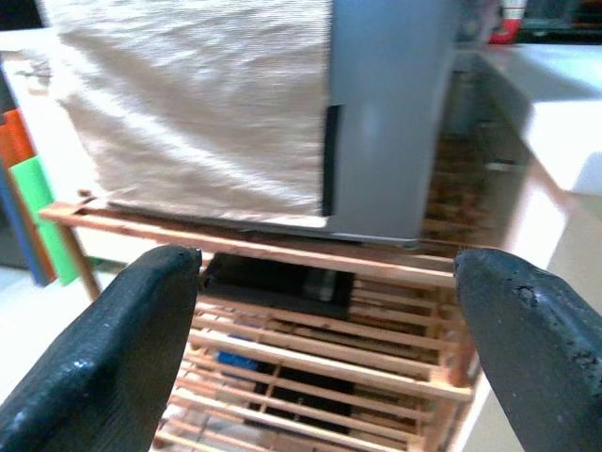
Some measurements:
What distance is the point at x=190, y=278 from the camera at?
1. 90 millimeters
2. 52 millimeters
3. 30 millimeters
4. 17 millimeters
1
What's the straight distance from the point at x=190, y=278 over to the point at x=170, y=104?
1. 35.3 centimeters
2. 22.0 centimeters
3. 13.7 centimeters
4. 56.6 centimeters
1
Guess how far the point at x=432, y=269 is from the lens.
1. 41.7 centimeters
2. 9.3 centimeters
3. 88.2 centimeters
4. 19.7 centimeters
1
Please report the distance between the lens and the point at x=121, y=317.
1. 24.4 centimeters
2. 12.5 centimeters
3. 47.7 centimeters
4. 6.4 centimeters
4
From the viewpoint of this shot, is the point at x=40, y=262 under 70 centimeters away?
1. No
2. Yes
1
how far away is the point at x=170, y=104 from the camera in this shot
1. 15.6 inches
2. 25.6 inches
1
